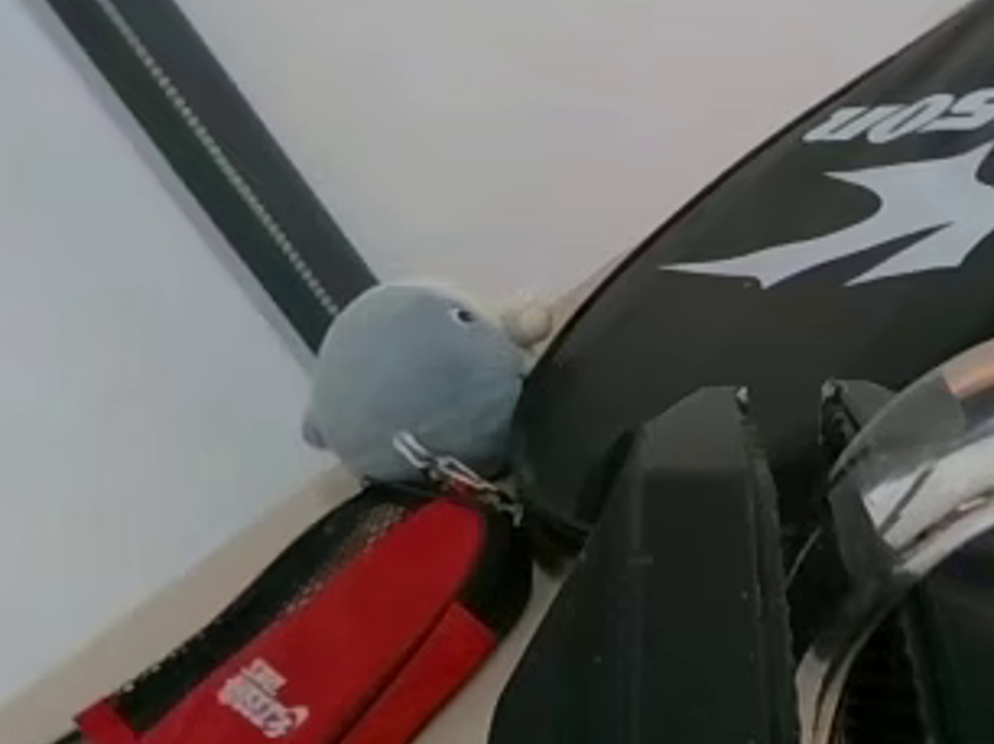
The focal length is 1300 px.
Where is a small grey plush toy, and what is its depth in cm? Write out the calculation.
Pixel: (417, 365)
Endpoints: (395, 482), (440, 286)
Apparent size = √((440 - 395)² + (482 - 286)²) = 201 px
True size ≈ 6.5 cm
Distance from the camera = focal length × true size / apparent size = 1300 × 6.5 / 201 = 42.0 cm
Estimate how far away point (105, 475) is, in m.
0.693
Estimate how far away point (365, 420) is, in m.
0.414
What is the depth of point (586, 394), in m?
0.389
